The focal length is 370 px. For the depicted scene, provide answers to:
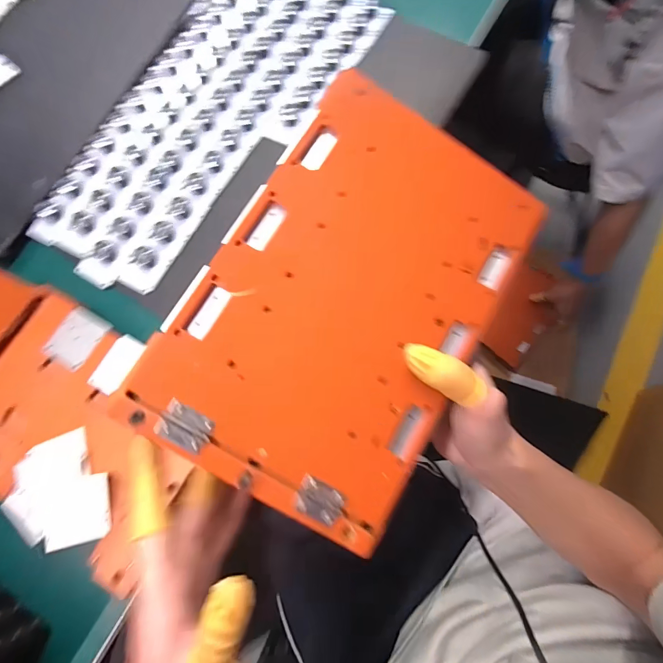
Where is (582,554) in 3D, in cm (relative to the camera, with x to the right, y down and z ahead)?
(23.0, 20.2, 33.6)

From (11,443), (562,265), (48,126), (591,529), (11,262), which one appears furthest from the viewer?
(562,265)

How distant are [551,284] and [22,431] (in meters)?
0.95

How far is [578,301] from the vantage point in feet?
2.57

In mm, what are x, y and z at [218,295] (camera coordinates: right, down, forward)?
(-65, -22, 217)

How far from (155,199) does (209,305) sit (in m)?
0.28

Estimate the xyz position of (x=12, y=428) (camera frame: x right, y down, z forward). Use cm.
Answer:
(-29.1, 8.7, 35.7)

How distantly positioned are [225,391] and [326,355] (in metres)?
0.06

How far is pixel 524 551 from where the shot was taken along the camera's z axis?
39.9 centimetres

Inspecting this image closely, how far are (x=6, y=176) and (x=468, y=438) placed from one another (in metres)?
0.59

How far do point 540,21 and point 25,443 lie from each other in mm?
859

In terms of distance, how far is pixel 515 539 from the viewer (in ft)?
1.34

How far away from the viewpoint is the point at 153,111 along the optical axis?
452mm

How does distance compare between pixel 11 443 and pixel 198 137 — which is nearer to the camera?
pixel 11 443

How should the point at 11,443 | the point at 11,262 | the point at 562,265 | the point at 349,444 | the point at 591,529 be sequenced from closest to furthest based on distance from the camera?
1. the point at 349,444
2. the point at 591,529
3. the point at 11,443
4. the point at 11,262
5. the point at 562,265

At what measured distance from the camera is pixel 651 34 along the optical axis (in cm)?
35.8

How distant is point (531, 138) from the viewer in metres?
0.63

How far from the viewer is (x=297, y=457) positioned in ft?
0.70

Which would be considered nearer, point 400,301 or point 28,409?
point 400,301

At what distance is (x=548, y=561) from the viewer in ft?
1.27

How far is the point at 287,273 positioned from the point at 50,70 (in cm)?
53.4

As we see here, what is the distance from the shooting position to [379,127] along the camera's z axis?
224 mm

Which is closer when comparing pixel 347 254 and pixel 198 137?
pixel 347 254
